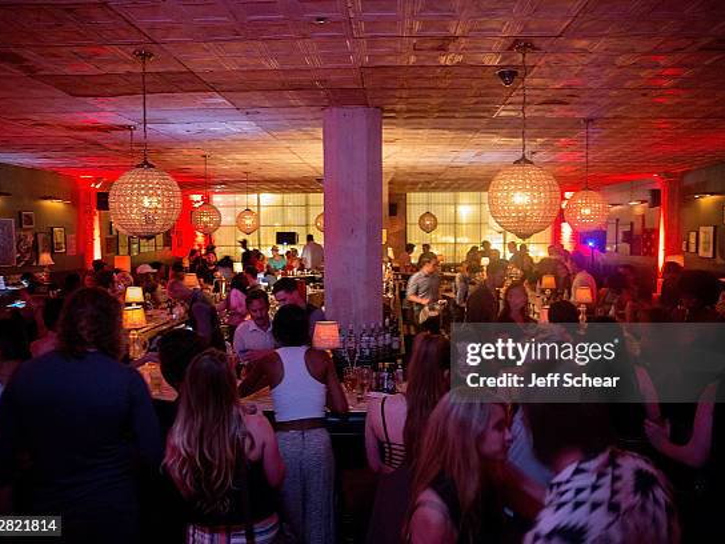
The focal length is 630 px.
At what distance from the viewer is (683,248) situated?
13753 mm

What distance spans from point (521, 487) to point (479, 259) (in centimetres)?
1057

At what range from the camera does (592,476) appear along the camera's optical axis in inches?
67.9

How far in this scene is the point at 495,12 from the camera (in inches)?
137

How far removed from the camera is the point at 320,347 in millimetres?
4676

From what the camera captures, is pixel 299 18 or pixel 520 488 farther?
pixel 299 18

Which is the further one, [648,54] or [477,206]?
[477,206]

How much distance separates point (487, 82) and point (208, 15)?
2497 millimetres

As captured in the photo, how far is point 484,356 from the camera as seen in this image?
15.7 ft

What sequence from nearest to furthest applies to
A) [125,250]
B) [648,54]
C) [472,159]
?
[648,54] < [472,159] < [125,250]

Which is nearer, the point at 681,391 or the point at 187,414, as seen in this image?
the point at 187,414

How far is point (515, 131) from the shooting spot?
7840mm

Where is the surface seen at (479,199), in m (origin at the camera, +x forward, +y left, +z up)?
(21.43, -3.97, 2.47)

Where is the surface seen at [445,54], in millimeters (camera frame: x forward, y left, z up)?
(4289, -567, 1482)

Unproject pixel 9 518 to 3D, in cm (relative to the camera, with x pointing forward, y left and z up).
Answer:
(303, 167, -116)

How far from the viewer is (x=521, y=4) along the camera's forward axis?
132 inches

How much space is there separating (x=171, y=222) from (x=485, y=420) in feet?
11.8

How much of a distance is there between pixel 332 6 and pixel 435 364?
1.95m

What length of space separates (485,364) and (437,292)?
507 cm

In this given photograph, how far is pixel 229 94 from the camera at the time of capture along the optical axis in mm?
5532

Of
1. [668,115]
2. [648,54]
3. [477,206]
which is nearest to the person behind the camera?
[648,54]

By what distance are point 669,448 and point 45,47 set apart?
171 inches

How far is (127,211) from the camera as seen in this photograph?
4.77 meters
